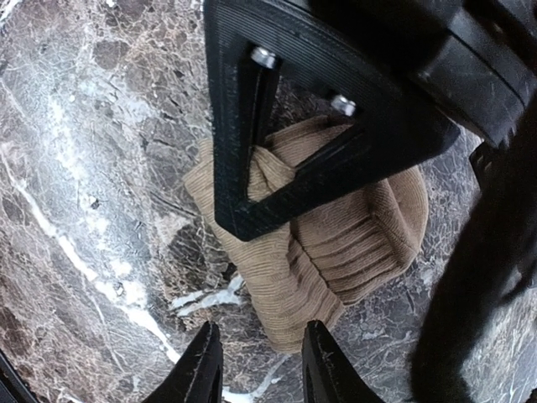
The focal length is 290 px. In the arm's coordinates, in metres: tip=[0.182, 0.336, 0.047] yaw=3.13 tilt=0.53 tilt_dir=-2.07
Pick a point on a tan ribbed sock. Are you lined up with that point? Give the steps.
Tan ribbed sock: at (355, 243)
Spot straight below the gripper: (242, 313)
Offset right in the image ≈ 0.049 m
Offset up in the image ≈ 0.034 m
Image right, in the arm's axes = (cos(yaw), sin(yaw)) = (cos(3.13), sin(3.13)) = (-1.000, 0.012)
Image up, in the arm's axes = (-sin(yaw), cos(yaw)) = (-0.012, -1.000)
Move = offset right * image right + offset up * image up = 0.049 * (-1.000, 0.012) + 0.034 * (-0.012, -1.000) = (-0.049, -0.033) m
Target = tip + move = (0.182, 0.336) + (-0.049, -0.033) = (0.133, 0.303) m
Distance to move = sqrt((-0.049)^2 + (-0.033)^2) = 0.059 m
Lined up (within 0.02 m)? 0.059 >= 0.02, so no
